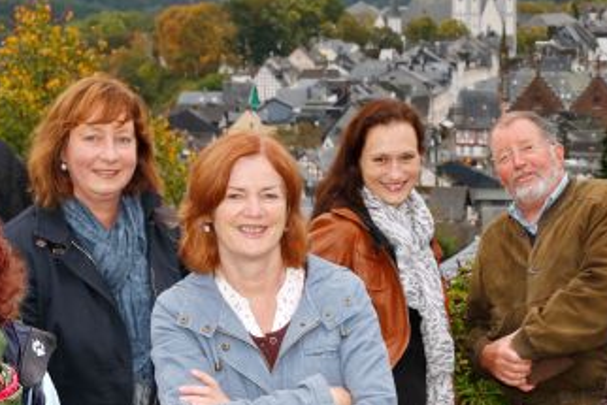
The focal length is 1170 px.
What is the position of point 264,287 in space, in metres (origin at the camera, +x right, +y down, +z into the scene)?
(-0.10, 0.23, 3.20)

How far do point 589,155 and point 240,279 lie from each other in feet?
220

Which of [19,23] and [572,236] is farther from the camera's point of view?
[19,23]

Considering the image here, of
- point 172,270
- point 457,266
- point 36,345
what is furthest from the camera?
point 457,266

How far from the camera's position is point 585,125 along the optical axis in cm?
7670

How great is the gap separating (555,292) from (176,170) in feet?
86.4

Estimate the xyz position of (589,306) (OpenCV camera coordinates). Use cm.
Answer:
(87, 31, 350)

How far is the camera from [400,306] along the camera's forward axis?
3691 millimetres

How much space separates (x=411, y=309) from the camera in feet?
12.3

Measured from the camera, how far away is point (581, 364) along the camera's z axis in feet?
11.7

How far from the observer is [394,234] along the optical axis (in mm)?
3722

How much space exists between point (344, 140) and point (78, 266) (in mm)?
975

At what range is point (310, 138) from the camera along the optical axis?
7524 cm

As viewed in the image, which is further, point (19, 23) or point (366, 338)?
point (19, 23)

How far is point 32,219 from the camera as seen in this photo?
3477mm

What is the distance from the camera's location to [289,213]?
3.20m

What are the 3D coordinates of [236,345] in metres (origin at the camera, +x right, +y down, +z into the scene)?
(-0.17, 0.38, 3.10)

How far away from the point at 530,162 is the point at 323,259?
811 mm

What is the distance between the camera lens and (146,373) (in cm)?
348

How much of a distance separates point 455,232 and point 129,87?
151 feet

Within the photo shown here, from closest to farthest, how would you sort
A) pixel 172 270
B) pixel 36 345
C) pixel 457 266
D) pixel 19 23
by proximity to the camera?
pixel 36 345, pixel 172 270, pixel 457 266, pixel 19 23

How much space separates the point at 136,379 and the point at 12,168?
1063mm
